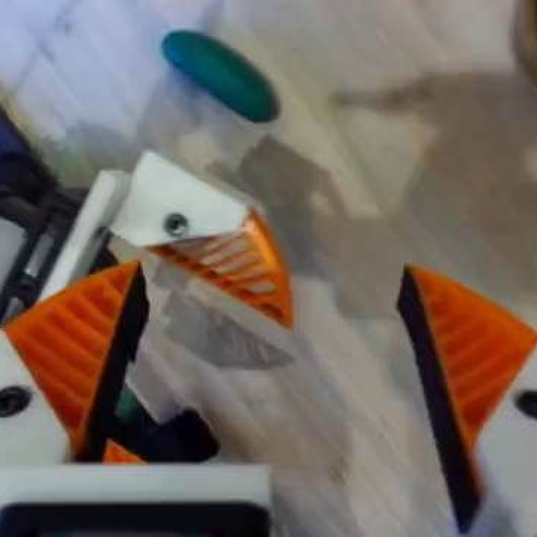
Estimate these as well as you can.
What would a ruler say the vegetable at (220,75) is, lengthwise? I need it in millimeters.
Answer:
Approx. 91 mm
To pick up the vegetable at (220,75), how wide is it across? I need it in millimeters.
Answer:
Approx. 33 mm
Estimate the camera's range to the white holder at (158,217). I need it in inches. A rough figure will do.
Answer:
Approx. 9 in
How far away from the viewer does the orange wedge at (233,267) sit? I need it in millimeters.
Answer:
Approx. 254 mm
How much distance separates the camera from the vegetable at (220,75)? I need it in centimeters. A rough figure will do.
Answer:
Approx. 36 cm
